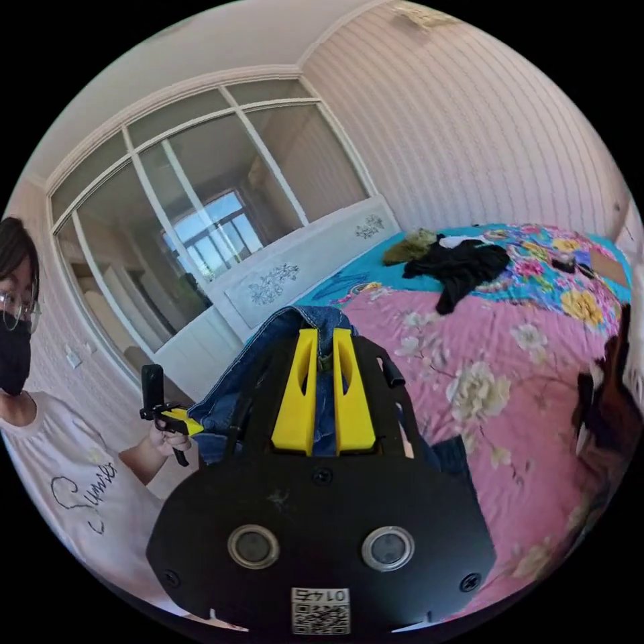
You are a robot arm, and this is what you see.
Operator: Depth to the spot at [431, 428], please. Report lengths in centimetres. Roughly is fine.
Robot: I'd say 35 centimetres.
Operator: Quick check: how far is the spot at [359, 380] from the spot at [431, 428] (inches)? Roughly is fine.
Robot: Roughly 16 inches in a straight line.
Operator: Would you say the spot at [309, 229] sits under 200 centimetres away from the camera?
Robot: yes
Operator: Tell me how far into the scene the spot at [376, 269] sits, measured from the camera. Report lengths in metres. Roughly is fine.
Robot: Looks like 1.23 metres.
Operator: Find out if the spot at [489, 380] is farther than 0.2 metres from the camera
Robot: yes
